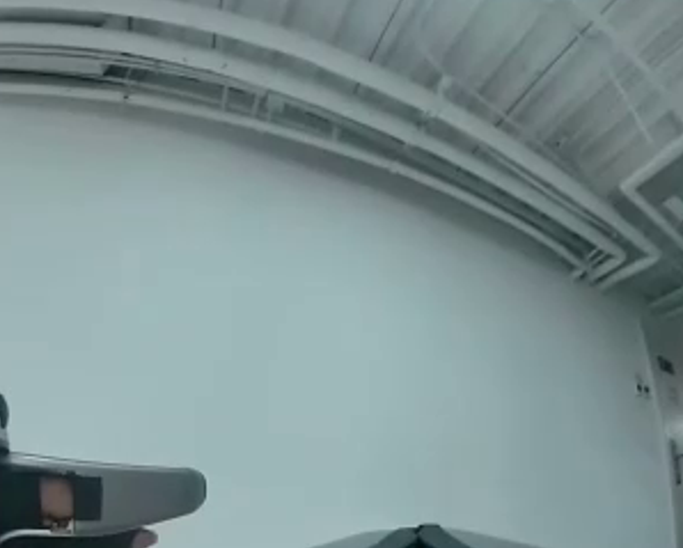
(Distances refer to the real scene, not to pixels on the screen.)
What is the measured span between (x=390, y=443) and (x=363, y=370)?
265 millimetres

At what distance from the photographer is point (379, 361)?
117.3 cm

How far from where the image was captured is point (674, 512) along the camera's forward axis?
1152mm

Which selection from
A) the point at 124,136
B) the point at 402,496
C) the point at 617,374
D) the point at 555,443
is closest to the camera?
the point at 402,496

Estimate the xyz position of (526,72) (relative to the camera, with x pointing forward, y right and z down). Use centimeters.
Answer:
(140.4, 78.6, -97.7)

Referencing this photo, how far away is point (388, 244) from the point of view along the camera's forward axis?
1.484 metres

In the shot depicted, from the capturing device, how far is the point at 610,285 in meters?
1.888

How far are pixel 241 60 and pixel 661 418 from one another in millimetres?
2993

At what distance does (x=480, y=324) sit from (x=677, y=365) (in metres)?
2.198

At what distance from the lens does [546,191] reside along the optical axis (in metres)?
1.527

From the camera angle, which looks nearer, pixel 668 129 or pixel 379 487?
pixel 379 487

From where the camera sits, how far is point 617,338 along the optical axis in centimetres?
174.5

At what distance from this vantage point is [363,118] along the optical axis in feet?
4.570

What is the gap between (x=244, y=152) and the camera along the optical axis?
1.514 meters

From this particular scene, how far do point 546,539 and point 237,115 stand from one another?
2.122 meters

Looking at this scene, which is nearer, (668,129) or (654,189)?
(668,129)

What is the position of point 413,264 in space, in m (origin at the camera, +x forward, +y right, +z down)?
(1.465, 0.303, -0.045)

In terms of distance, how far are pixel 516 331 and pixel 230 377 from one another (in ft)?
4.077

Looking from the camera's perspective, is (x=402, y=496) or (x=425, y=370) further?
(x=425, y=370)

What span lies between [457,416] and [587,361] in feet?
3.296

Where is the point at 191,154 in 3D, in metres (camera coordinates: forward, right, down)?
(1.425, -0.614, -0.494)

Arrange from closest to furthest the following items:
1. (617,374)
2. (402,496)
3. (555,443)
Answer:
1. (402,496)
2. (555,443)
3. (617,374)

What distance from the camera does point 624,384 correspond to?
1.551m
